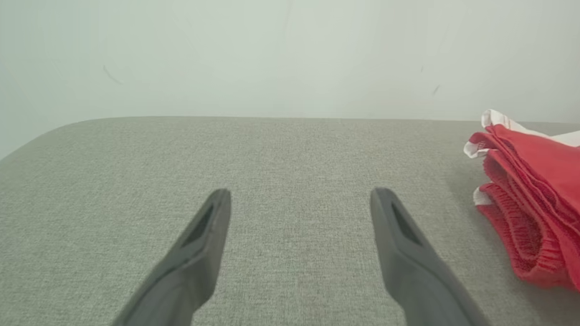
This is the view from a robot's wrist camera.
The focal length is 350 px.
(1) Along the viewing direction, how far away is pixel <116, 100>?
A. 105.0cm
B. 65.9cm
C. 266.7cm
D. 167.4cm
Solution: B. 65.9cm
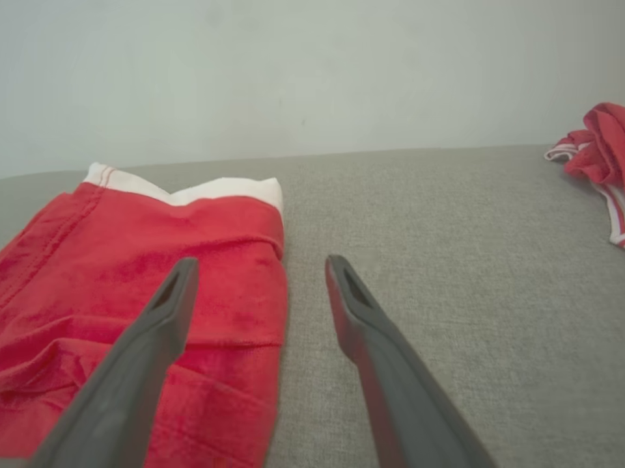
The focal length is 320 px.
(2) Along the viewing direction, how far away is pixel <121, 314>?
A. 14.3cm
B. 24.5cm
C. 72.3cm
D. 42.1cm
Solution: A. 14.3cm
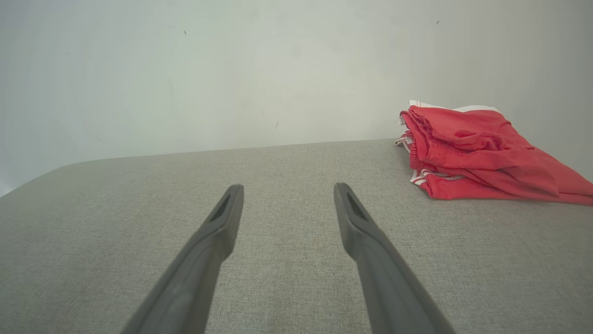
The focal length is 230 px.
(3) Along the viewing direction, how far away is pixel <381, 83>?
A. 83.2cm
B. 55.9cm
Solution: B. 55.9cm
